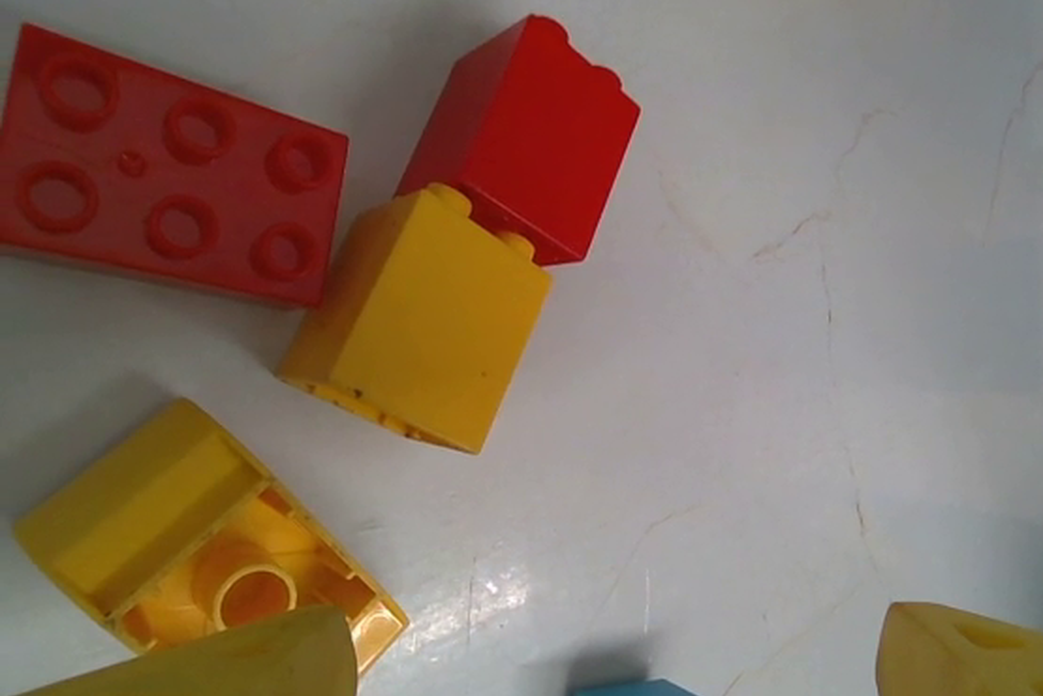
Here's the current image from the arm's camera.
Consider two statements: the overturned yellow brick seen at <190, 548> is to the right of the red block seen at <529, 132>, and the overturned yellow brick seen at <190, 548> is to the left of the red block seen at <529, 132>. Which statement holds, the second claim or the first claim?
The second claim
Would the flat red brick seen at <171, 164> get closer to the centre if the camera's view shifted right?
No
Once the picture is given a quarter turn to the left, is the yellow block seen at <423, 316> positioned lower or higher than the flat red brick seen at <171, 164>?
Higher
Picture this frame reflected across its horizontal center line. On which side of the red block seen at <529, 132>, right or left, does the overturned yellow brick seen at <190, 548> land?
Left
